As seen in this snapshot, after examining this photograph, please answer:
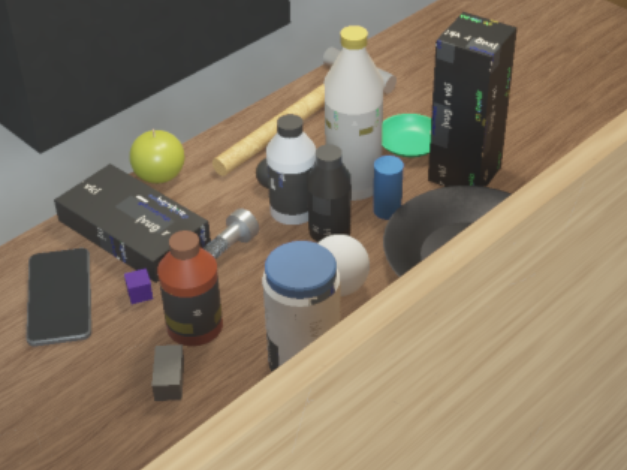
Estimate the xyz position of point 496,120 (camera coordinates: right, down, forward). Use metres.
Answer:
(0.216, -0.136, 1.348)

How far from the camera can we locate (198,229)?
1313 millimetres

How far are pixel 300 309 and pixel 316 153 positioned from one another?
0.243 meters

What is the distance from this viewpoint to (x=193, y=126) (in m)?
2.944

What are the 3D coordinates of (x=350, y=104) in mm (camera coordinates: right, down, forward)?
(43, -149, 1299)

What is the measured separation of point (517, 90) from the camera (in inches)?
61.42

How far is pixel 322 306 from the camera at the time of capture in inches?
43.37

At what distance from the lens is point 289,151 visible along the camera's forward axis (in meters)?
1.300

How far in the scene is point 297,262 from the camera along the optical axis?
1.109 meters

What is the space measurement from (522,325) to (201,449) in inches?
11.43

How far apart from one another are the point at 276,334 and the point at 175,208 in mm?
270

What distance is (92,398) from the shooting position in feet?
3.853

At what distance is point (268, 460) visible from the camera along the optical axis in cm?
61.8
